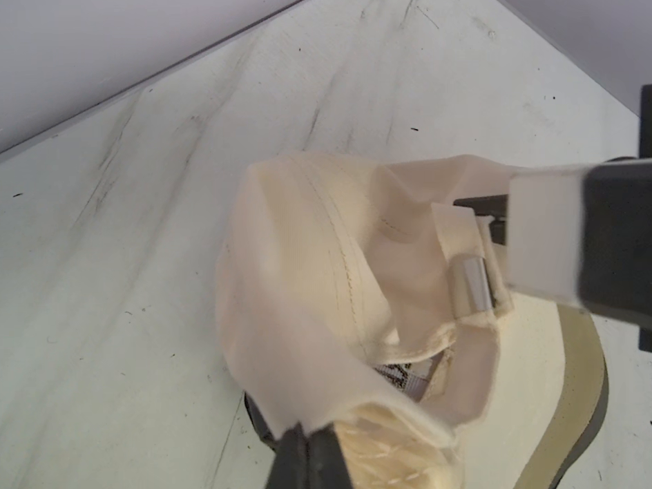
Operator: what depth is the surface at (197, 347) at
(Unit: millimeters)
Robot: 324 millimeters
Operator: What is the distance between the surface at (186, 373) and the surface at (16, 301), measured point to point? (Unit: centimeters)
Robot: 12.1 centimeters
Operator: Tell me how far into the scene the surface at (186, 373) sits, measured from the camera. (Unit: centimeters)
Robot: 31.7 centimeters
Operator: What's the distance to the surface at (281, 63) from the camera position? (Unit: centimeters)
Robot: 43.7 centimeters
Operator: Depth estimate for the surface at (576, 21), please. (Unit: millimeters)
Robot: 572 millimeters
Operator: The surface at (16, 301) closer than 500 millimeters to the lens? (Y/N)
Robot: Y
